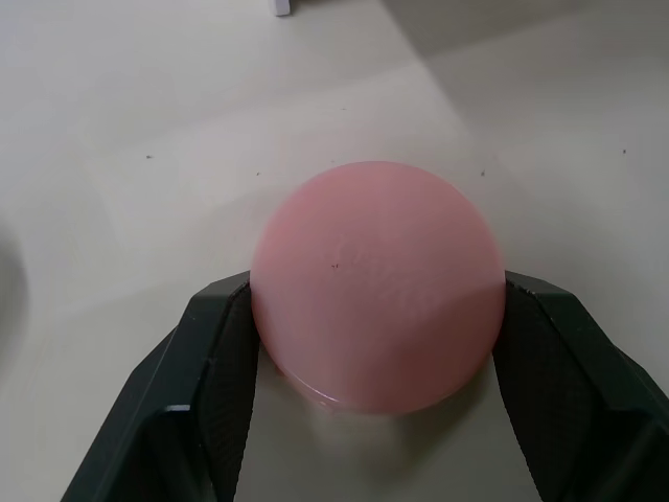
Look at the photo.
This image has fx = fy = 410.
which farther the surface at (x=382, y=263) or the surface at (x=395, y=69) = surface at (x=395, y=69)
the surface at (x=25, y=319) camera depth (metres) = 0.10
the surface at (x=382, y=263) to the surface at (x=395, y=69) straight line (metres) = 0.08
3D distance between the surface at (x=396, y=244) and the surface at (x=25, y=319) (metres) = 0.09
the surface at (x=410, y=481) depth (metres) = 0.08
deeper object, the surface at (x=396, y=244) vs the surface at (x=501, y=172) = surface at (x=501, y=172)
depth to the surface at (x=384, y=425) (metres) = 0.09
